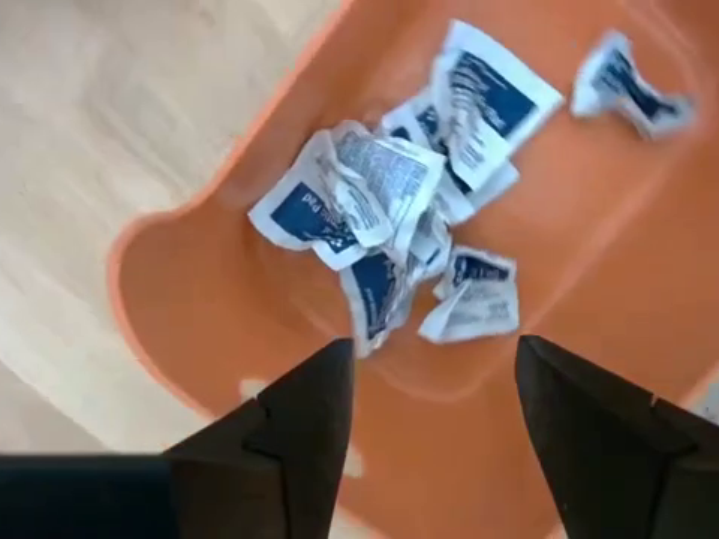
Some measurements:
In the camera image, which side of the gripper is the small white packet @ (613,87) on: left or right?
Right

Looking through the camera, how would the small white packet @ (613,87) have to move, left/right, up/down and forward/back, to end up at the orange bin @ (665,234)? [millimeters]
Right: 17 mm, down: 55 mm and back: 4 mm

